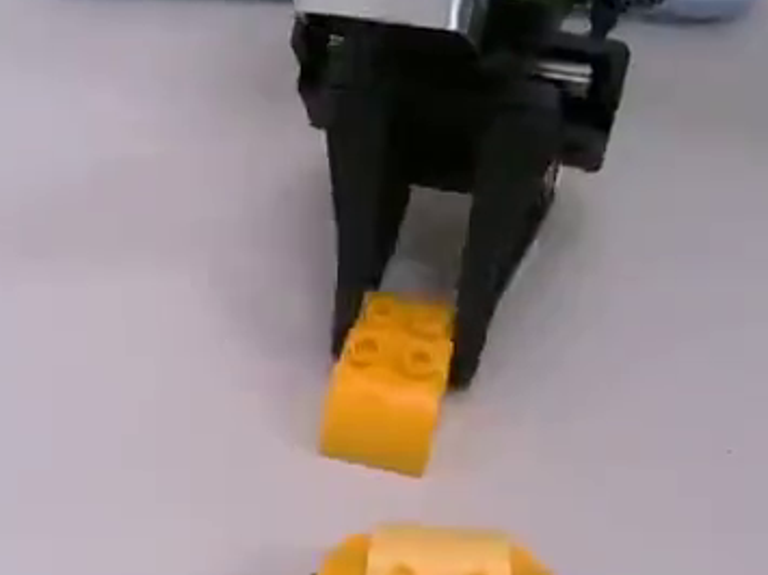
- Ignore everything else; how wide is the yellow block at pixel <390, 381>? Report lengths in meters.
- around 0.032 m
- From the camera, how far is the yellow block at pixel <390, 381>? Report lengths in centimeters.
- around 24.1 cm
